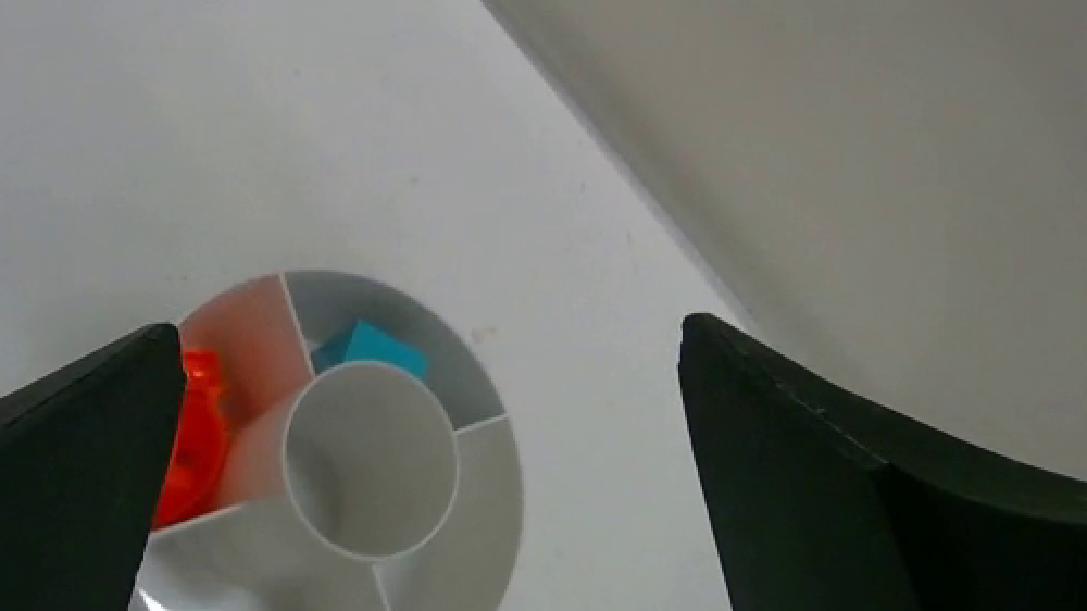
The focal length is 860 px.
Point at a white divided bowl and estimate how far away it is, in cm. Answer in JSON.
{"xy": [348, 570], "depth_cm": 26.3}
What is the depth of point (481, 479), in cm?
32.5
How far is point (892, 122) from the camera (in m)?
0.491
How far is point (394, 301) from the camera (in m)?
0.329
